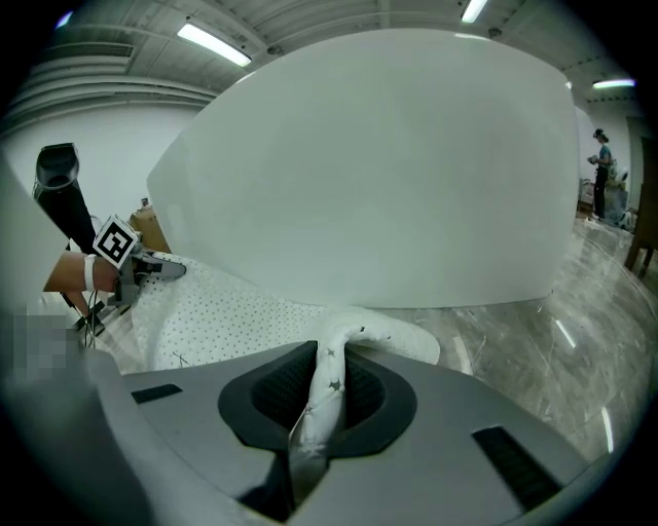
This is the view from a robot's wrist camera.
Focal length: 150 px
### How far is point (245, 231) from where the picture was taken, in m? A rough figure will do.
About 0.36 m

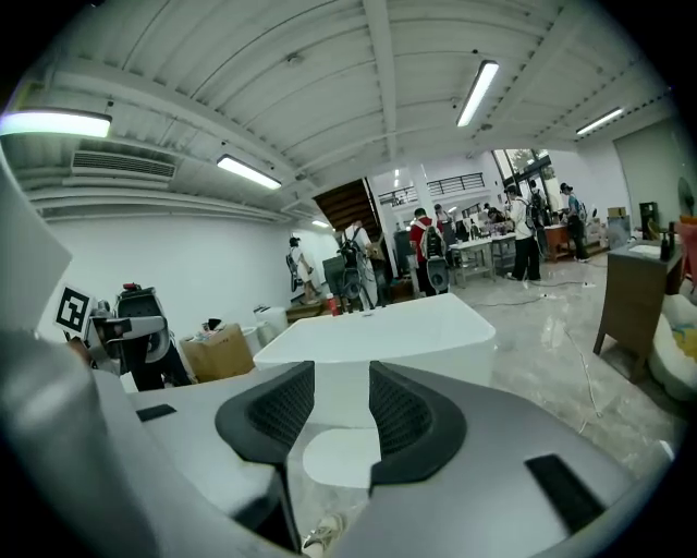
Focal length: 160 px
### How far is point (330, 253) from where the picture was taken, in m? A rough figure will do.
About 6.22 m

